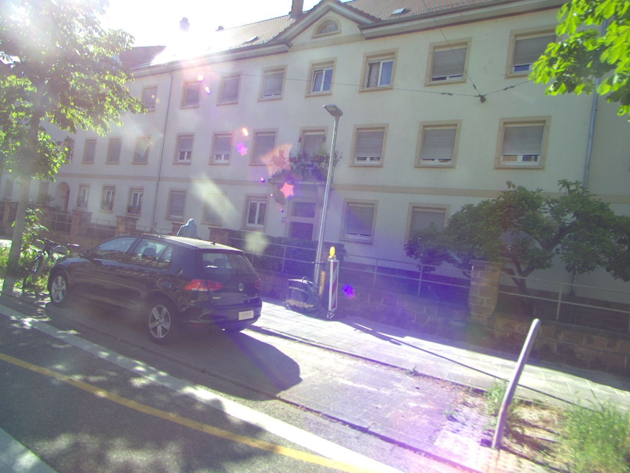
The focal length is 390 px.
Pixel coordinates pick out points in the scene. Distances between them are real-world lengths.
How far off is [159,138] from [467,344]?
2021cm

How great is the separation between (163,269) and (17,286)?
4.53 meters

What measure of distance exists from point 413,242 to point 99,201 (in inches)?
814

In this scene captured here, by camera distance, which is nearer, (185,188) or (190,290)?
(190,290)

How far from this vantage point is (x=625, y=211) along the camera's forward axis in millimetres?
11797

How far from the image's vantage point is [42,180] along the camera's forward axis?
991cm

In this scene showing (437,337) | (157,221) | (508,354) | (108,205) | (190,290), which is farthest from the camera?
(108,205)

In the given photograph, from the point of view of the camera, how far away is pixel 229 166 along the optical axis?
19410mm

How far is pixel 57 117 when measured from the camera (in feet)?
31.6

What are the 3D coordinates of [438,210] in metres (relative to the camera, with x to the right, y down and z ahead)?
(4.54, -0.90, 14.47)

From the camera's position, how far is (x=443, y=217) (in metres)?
14.4

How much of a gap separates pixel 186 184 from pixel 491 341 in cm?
1736

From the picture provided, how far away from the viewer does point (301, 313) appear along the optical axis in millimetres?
8726

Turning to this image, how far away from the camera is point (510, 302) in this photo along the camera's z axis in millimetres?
12971

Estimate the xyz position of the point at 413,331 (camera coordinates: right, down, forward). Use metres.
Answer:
(2.08, 1.95, 8.29)

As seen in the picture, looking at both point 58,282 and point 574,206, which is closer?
point 58,282

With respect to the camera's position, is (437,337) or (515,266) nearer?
(437,337)

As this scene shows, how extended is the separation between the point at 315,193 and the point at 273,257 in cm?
666

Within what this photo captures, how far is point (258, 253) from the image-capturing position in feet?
36.9

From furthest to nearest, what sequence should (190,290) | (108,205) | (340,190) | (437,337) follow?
(108,205) > (340,190) > (437,337) > (190,290)

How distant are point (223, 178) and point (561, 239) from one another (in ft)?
48.1

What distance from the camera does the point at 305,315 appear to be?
8.47 metres

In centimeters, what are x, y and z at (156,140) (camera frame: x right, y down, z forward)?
(-917, -534, 2231)
